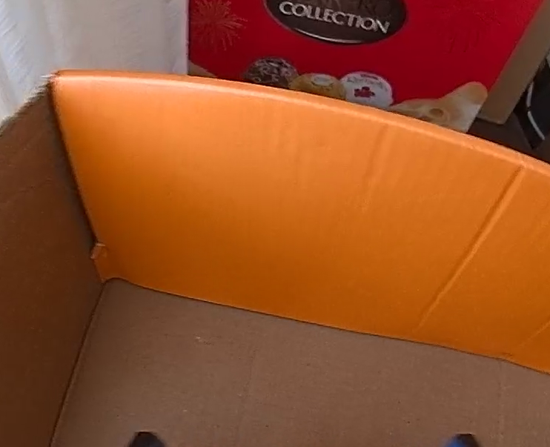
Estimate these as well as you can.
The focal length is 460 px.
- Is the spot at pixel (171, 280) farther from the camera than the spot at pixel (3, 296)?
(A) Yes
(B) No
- (A) Yes
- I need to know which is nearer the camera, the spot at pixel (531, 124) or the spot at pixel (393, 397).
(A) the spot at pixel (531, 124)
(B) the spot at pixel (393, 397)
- (B) the spot at pixel (393, 397)
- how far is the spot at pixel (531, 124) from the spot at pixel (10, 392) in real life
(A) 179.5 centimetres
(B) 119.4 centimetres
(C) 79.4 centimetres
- (C) 79.4 centimetres
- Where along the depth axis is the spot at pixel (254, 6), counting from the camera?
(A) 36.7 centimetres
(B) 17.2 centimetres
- (A) 36.7 centimetres
